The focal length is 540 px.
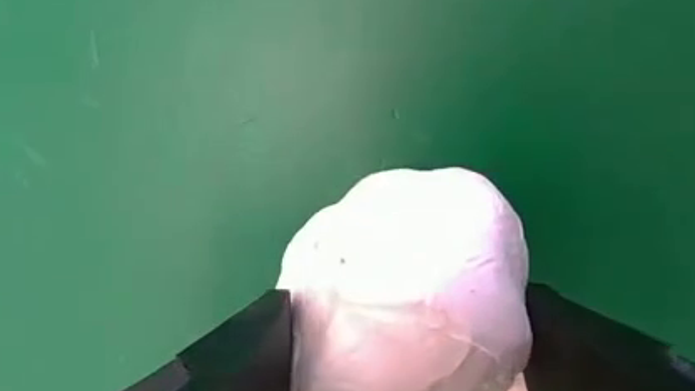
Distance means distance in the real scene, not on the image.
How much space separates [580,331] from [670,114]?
68 mm

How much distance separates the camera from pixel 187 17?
0.13 meters

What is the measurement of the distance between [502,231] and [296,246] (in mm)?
40

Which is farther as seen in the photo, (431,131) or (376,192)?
(431,131)

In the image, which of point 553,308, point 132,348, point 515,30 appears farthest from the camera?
point 132,348

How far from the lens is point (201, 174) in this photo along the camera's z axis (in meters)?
0.14

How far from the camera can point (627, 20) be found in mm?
120

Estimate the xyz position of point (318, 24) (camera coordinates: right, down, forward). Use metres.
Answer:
(-0.007, -0.039, 0.127)

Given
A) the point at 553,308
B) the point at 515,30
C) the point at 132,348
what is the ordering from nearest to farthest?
the point at 553,308
the point at 515,30
the point at 132,348

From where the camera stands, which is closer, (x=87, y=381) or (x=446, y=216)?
(x=446, y=216)

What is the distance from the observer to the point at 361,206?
103mm

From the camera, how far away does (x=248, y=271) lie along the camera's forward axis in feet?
0.45

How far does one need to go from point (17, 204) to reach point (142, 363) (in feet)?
0.17

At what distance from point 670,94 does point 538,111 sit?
2.9 cm

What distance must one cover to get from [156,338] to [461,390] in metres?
0.09

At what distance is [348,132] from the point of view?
130mm

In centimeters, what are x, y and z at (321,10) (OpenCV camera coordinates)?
(-0.6, -4.2, 12.7)

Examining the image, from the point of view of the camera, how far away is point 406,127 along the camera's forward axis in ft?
0.42

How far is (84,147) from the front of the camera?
137mm

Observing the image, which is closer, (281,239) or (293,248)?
(293,248)

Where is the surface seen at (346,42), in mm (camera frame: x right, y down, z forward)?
(0, -35, 127)

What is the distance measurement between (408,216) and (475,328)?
23mm

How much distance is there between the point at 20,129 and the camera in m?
0.14
